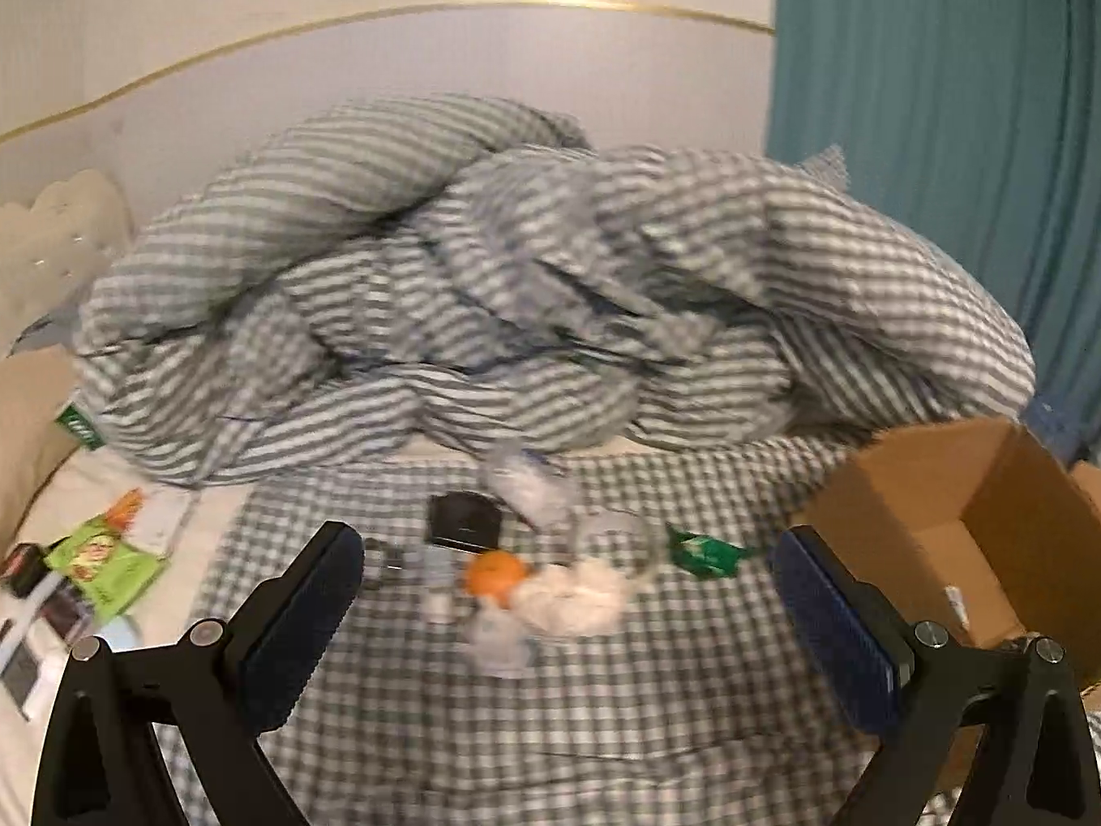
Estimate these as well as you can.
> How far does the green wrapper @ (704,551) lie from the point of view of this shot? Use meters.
0.425
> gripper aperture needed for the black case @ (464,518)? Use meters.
0.070
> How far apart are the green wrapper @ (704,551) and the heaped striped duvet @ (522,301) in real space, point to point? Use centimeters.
28.4
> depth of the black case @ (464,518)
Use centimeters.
44.4
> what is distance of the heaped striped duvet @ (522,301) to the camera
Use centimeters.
45.9
